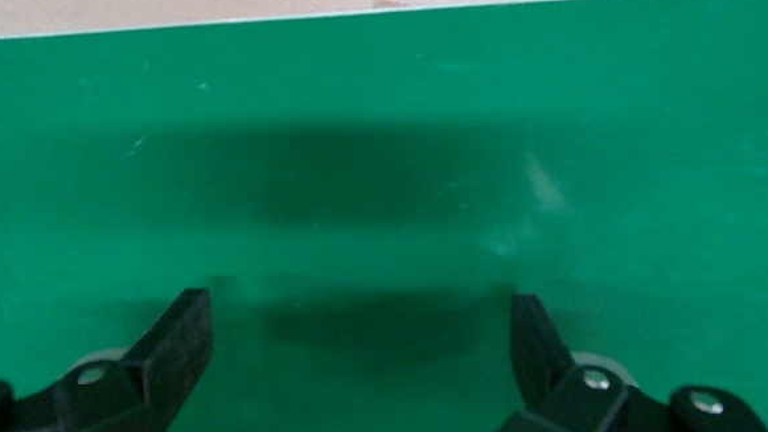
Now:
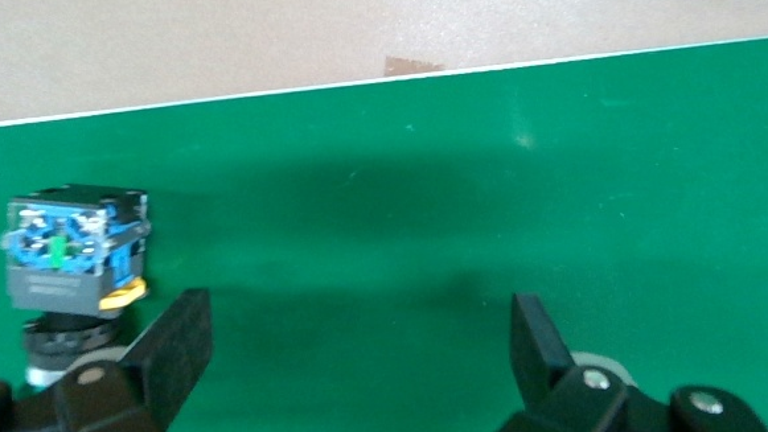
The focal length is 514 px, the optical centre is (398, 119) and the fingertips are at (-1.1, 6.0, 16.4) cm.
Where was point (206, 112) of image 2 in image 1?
[151, 48]
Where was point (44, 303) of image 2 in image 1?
out of view
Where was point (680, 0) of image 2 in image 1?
out of view
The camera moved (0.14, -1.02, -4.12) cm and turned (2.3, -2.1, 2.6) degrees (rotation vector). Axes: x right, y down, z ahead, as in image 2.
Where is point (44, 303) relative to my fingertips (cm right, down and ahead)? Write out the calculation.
Same point in image 1: out of view, so can't triangulate
Estimated depth ≈ 17.7 cm
Right of the camera ≈ -12.4 cm
Down from the camera ≈ 6.4 cm
Offset = (right, down, depth) − fingertips = (-12.4, 6.4, 17.7) − (-1.1, 6.0, 16.4) = (-11.3, 0.4, 1.3) cm
Would closing now pinch that exact spot? no
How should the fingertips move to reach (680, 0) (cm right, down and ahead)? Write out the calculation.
Same point in image 1: out of view, so can't triangulate
Estimated depth ≈ 24.3 cm
Right of the camera ≈ 13.5 cm
Down from the camera ≈ -5.7 cm
Offset = (right, down, depth) − fingertips = (13.5, -5.7, 24.3) − (-1.1, 6.0, 16.4) = (14.6, -11.7, 7.9) cm
Would closing now pinch that exact spot? no
